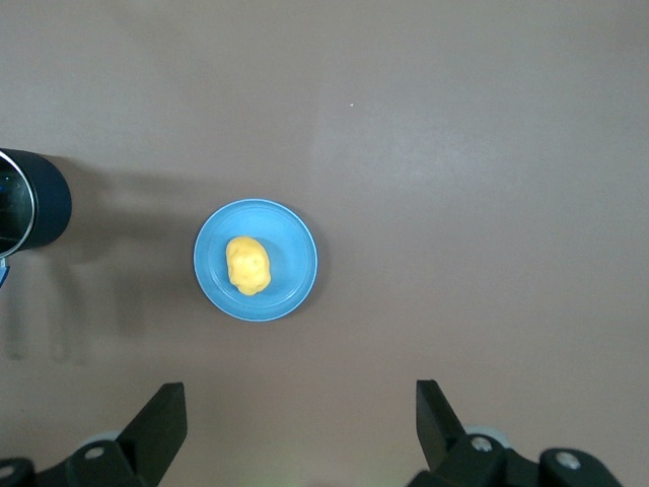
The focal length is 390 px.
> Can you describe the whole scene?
A blue plate holding a lumpy yellow item sits on a plain, greyish-brown surface. A dark blue container with a shiny rim is cut off at the left edge, and two black gripper fingers reach in from the bottom.
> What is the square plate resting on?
The plate is round, not square, and it rests on a plain greyish-brown surface.
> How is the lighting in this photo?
Fairly soft, with visible shadows
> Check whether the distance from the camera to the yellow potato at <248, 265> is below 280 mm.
No
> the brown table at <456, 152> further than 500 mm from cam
Yes
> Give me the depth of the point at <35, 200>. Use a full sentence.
Seen from the camera, the point at <35, 200> lies at a depth of 560 mm.
